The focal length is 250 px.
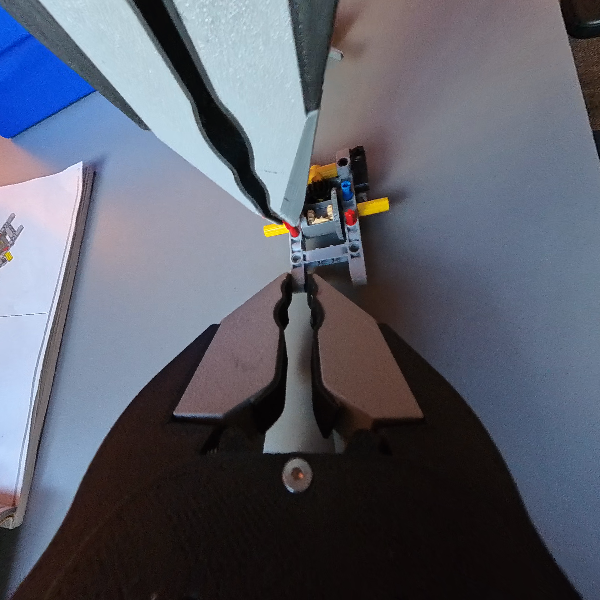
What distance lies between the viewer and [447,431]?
0.06 m

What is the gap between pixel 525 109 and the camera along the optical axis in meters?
0.15

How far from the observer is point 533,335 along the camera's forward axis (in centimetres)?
12.1

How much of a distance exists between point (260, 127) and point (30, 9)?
0.193 ft

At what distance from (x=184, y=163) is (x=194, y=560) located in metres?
0.23

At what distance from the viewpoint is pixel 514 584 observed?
0.04 metres

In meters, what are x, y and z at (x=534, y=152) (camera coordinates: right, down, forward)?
(0.131, -0.082, 0.140)

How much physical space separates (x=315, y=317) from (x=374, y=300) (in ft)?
0.17

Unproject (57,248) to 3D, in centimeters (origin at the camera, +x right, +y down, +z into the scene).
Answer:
(-20.0, -4.3, 20.8)

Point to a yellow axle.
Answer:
(274, 230)

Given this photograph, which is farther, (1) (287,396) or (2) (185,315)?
(2) (185,315)

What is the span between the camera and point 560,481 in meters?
0.11

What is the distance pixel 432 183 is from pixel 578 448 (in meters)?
0.15

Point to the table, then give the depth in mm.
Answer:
[454,292], 134 mm

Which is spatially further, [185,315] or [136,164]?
[136,164]

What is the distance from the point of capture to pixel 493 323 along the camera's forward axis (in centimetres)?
12.6

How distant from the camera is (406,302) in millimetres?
139

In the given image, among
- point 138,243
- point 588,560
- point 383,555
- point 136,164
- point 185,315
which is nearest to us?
point 383,555

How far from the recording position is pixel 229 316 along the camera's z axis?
99mm
